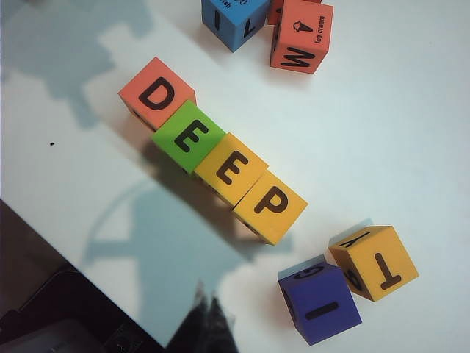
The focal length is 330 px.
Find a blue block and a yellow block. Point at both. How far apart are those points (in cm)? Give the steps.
Blue block: at (317, 294), depth ≈ 29.5 cm
Yellow block: at (269, 207), depth ≈ 30.4 cm
Gap in the image plane ≈ 8.6 cm
Depth gap = 30.4 - 29.5 = 0.9 cm
Straight-line distance = sqrt(gap in the image plane^2 + depth gap^2) = sqrt(8.6^2 + 0.9^2) = 8.6 cm
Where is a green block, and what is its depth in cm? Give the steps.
Position in the image: (188, 135)
Edge pixels: (170, 156), (207, 116)
Span in pixels = sqrt((207 - 170)^2 + (156 - 116)^2) = 54 px
Real span ≈ 5.1 cm
Depth = focal length * real span / span in pixels = 330 * 5.1 / 54 = 31.2 cm
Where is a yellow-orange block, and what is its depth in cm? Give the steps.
Position in the image: (372, 257)
Edge pixels: (358, 232), (390, 292)
Span in pixels = sqrt((390 - 358)^2 + (292 - 232)^2) = 68 px
Real span ≈ 6.2 cm
Depth = focal length * real span / span in pixels = 330 * 6.2 / 68 = 30.1 cm
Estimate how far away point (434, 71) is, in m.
0.40
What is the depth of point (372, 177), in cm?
36.9
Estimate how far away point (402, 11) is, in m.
0.41
